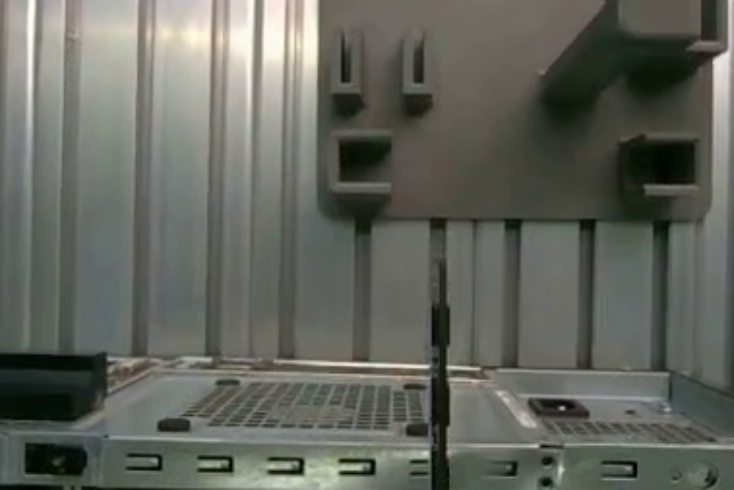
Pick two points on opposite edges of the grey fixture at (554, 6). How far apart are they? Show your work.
Actual size ≈ 20.2 cm
Edges: (318, 6), (727, 6)
Size in pixels = 727 − 318 = 409 px
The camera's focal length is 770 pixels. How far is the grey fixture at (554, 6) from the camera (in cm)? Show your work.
Depth = focal length × actual size ÷ size in pixels = 770 × 20.2 ÷ 409 = 38.0 cm
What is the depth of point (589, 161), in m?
0.401
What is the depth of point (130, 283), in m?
0.407
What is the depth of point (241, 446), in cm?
23.8
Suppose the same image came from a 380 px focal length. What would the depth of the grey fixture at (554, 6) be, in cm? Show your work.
Depth = focal length × actual size ÷ size in pixels = 380 × 20.2 ÷ 409 = 18.8 cm
